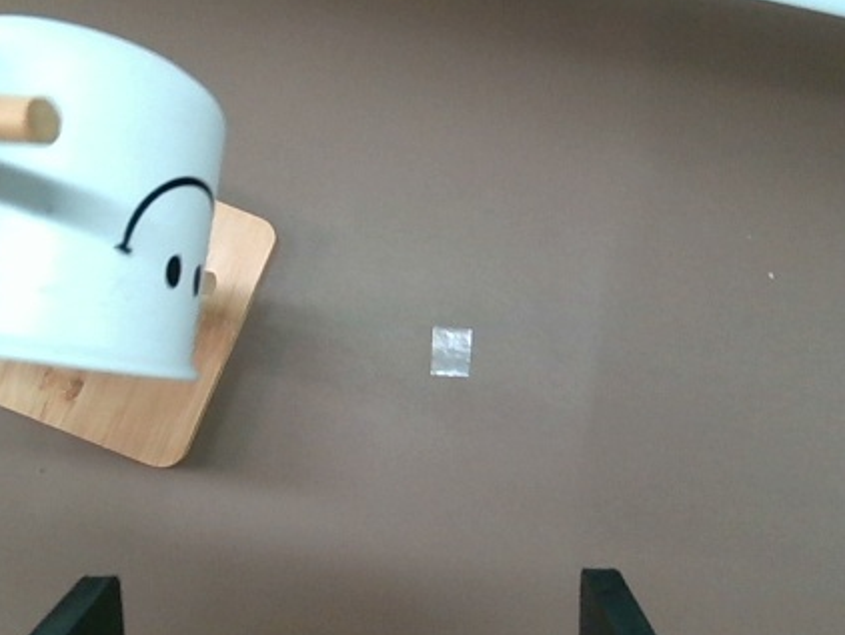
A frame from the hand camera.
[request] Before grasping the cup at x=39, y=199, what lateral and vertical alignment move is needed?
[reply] left: 8.0 centimeters, then up: 8.4 centimeters
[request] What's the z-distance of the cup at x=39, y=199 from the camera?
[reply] 19.1 centimeters
